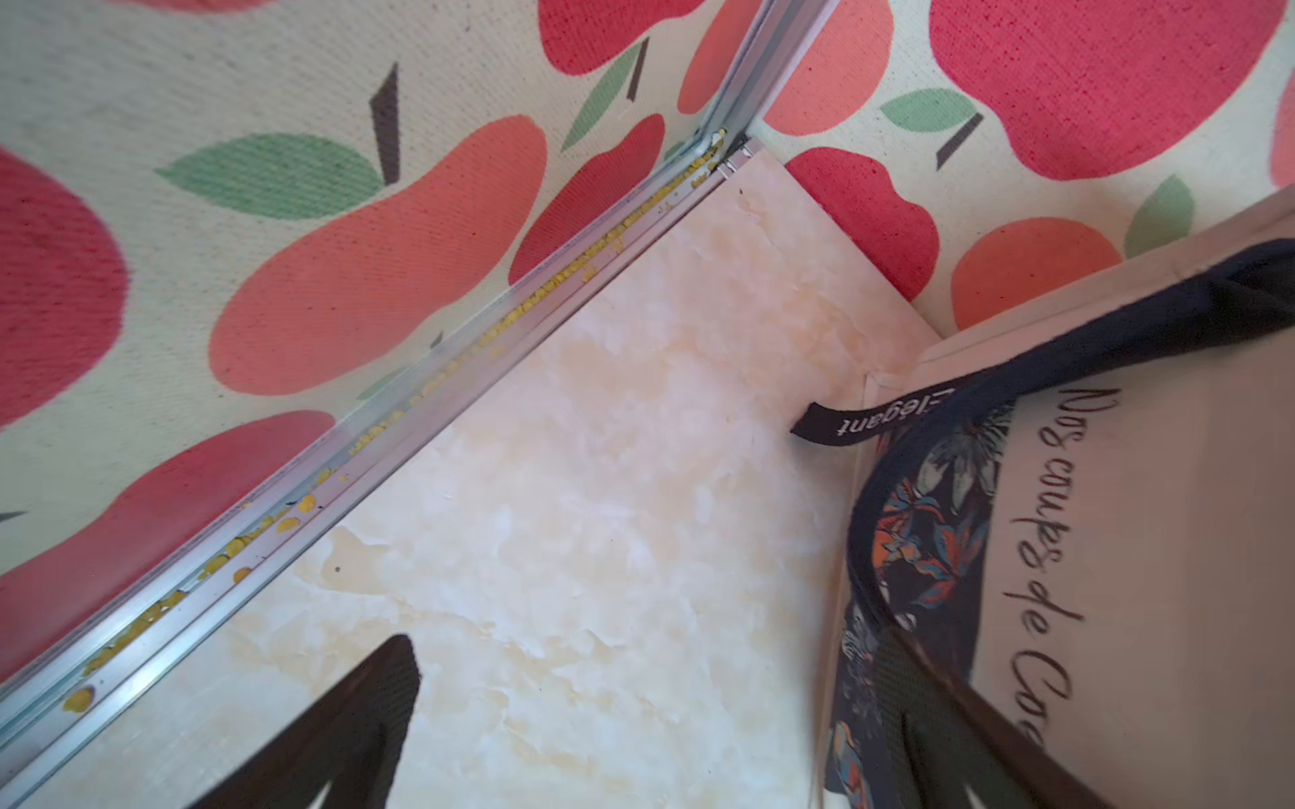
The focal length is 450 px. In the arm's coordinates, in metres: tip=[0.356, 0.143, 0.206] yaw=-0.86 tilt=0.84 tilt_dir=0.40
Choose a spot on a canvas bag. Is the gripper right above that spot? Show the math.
Canvas bag: pixel (1072, 549)
Going straight down, the gripper lands at: (537, 593)
Offset right in the image ~ 0.182 m
Offset up in the image ~ 0.020 m
Image right, in the arm's axes = (cos(yaw), sin(yaw)) = (cos(-0.86), sin(-0.86)) = (0.652, -0.758)
Image up, in the arm's axes = (-sin(yaw), cos(yaw)) = (0.758, 0.652)
Move = offset right * image right + offset up * image up = 0.182 * (0.652, -0.758) + 0.020 * (0.758, 0.652) = (0.134, -0.125) m
Goal = tip + move = (0.356, 0.143) + (0.134, -0.125) = (0.490, 0.018) m
Length of the move = sqrt(0.134**2 + (-0.125)**2) = 0.183 m
Lined up (within 0.02 m)? 0.183 >= 0.02, so no
